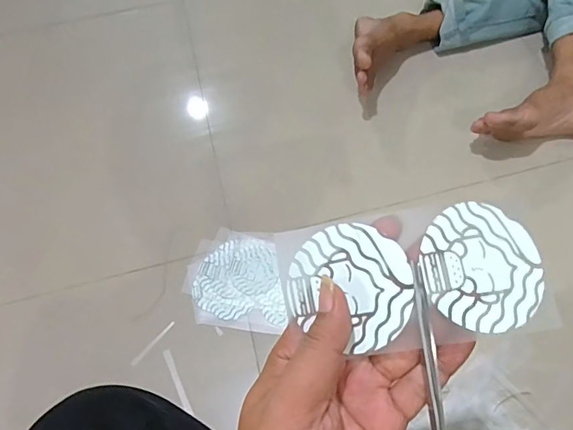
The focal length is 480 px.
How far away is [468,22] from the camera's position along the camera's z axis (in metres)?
0.804

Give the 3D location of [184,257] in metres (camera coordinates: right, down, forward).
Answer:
(-0.145, 0.061, 0.685)

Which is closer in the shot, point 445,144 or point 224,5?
point 445,144

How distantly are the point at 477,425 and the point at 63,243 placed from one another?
782mm

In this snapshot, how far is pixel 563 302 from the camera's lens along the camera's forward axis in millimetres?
597

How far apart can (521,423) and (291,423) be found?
437 mm

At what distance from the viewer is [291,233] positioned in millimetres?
265

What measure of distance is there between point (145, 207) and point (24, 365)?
38.3 centimetres

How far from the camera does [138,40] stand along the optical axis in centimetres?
95.2

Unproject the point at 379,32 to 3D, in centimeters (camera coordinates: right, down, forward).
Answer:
(15.1, -29.5, 76.2)

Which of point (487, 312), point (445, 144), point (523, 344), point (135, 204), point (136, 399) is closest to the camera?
point (487, 312)

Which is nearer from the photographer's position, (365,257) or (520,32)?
(365,257)

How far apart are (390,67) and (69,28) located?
0.629 meters

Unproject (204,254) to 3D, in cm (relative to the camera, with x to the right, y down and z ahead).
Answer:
(-11.6, 5.6, 68.5)

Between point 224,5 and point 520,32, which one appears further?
point 224,5

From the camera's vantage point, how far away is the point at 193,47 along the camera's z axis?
92.8 centimetres

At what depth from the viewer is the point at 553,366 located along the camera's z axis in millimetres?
562

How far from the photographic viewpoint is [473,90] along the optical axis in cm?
80.2

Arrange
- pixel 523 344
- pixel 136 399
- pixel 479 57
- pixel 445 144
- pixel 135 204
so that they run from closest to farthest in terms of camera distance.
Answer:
pixel 136 399 → pixel 523 344 → pixel 445 144 → pixel 479 57 → pixel 135 204

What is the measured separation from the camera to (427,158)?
73.2cm

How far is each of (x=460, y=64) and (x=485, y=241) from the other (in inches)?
27.03

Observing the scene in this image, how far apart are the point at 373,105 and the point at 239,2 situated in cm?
43.5

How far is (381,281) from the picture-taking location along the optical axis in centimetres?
24.8
